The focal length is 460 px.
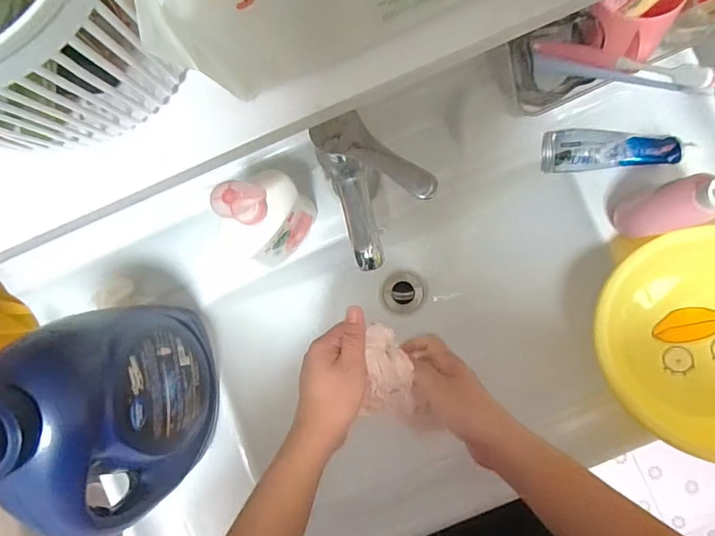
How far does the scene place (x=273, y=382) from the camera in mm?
614

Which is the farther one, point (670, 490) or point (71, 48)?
point (670, 490)

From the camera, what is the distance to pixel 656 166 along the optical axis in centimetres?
54.1

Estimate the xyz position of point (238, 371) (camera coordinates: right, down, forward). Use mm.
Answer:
(-150, 132, 590)

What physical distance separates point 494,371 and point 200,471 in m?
0.392

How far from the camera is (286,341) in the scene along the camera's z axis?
63.2 centimetres

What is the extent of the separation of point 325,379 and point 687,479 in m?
1.352

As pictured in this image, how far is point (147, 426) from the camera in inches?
15.96

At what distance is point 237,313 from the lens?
59.4 centimetres

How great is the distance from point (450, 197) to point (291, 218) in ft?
0.722

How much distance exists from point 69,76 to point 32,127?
32 millimetres

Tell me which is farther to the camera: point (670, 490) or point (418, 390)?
point (670, 490)

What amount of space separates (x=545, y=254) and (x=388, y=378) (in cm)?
27.2

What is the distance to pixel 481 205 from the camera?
0.580 metres

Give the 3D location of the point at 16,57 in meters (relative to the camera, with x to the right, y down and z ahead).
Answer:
(-0.095, -0.059, 0.129)

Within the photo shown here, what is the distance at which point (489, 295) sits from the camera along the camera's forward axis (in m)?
0.617

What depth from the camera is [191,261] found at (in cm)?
55.3

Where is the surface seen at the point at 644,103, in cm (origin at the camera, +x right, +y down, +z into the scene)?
(32.3, -18.6, 51.0)

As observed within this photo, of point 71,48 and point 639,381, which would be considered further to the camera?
point 639,381

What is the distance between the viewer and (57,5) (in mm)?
125

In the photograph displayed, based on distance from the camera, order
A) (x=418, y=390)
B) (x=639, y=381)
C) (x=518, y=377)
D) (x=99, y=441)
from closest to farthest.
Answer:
(x=99, y=441), (x=418, y=390), (x=639, y=381), (x=518, y=377)

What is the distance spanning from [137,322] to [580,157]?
50.8 cm

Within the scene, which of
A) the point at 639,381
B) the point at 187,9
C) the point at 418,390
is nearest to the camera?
the point at 187,9
